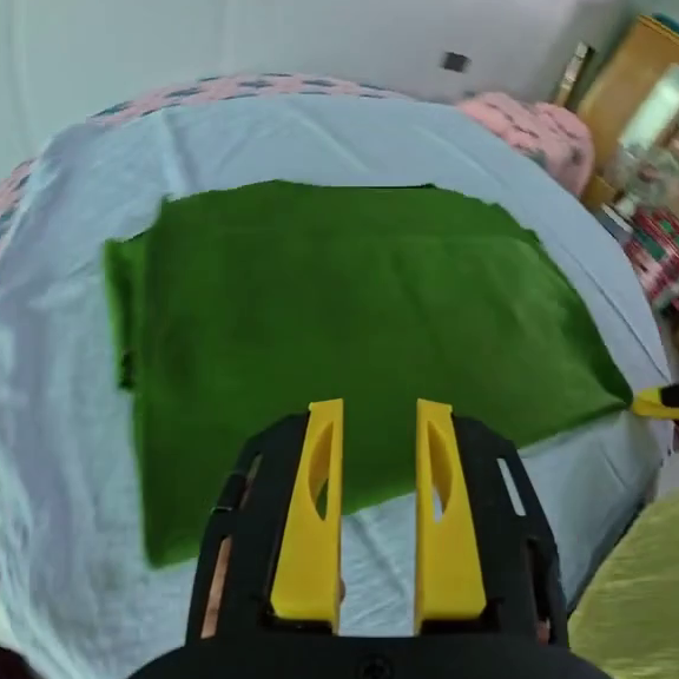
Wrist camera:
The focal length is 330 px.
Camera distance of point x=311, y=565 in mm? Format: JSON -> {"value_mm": 61}
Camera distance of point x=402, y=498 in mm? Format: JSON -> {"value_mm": 248}
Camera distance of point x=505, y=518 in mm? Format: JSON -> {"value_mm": 67}
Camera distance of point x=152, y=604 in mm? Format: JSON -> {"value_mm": 174}
